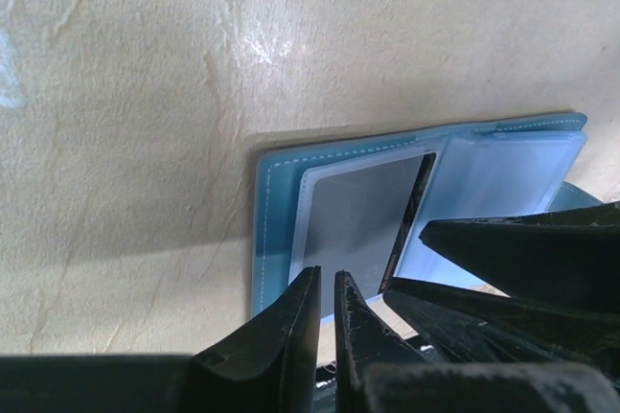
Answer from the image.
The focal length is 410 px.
Is the card holder seen at [502, 162] less than 50mm from where the fingers end?
No
